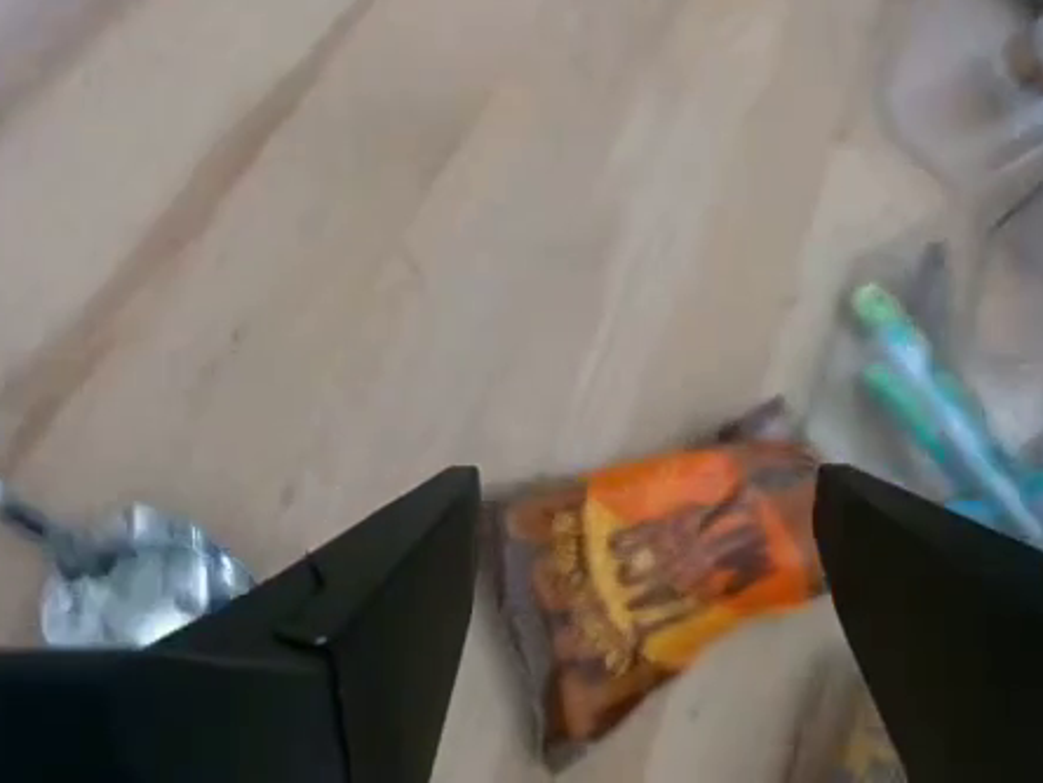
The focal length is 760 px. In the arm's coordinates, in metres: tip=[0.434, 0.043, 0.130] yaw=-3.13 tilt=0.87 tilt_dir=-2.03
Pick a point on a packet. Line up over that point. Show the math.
Packet: at (656, 565)
Going straight down, the gripper lands at: (402, 580)
Error right in the image ≈ 0.070 m
Error up in the image ≈ 0.007 m
Image right, in the arm's axes = (cos(yaw), sin(yaw)) = (cos(-3.13), sin(-3.13)) = (-1.000, -0.012)
Image up, in the arm's axes = (-sin(yaw), cos(yaw)) = (0.012, -1.000)
Move = error right · image right + error up · image up = 0.070 · (-1.000, -0.012) + 0.007 · (0.012, -1.000) = (-0.070, -0.008) m
New position = tip + move = (0.434, 0.043) + (-0.070, -0.008) = (0.364, 0.035) m
Length of the move = √((-0.070)² + (-0.008)²) = 0.070 m
Already lined up (within 0.02 m)? 0.070 ≥ 0.02, so no
